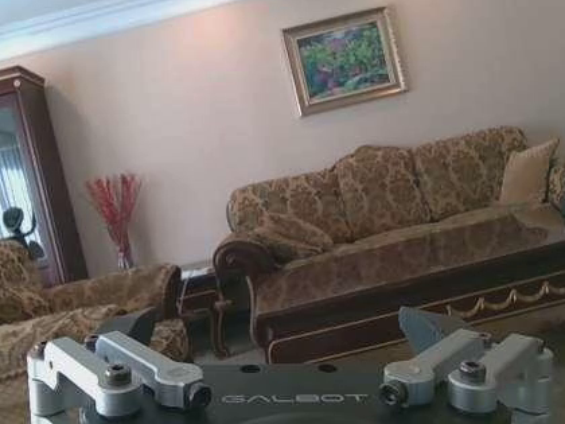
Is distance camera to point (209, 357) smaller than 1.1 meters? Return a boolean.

false

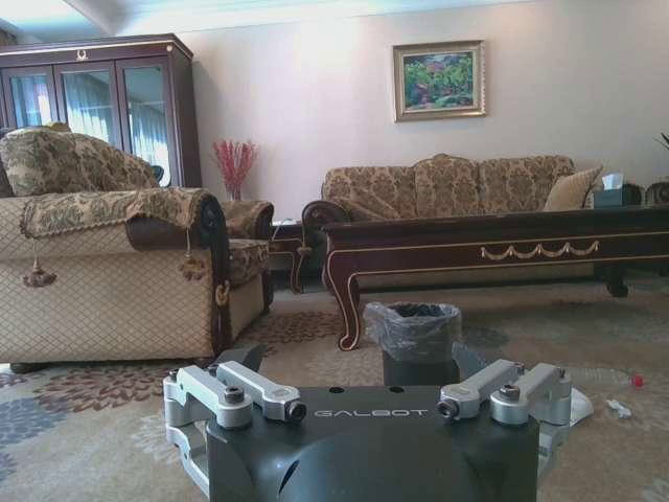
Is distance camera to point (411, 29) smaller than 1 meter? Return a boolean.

false

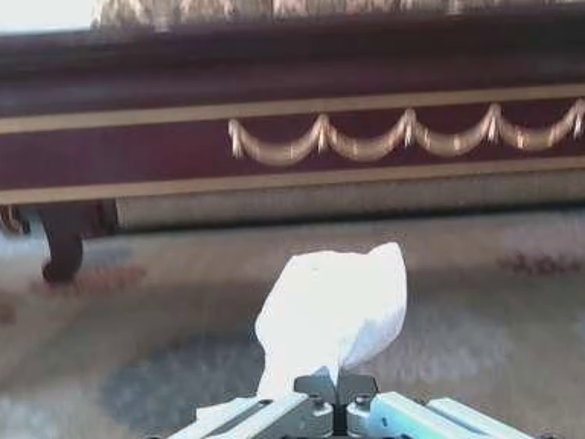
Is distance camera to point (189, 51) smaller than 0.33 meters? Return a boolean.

false

